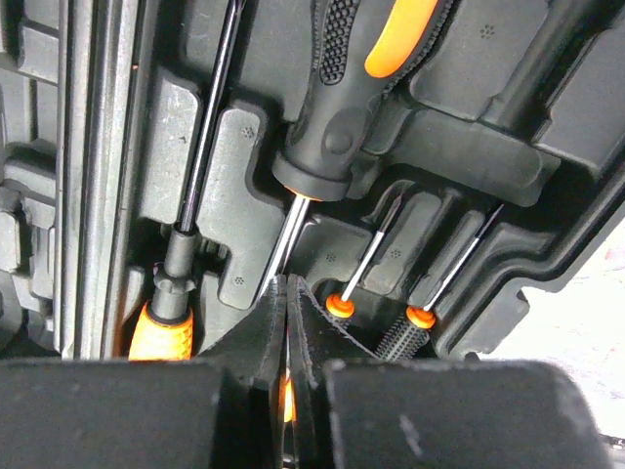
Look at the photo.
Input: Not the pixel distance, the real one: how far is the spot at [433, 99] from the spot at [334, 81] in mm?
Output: about 29 millimeters
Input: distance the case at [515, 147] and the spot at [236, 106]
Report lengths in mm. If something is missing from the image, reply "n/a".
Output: about 88 millimeters
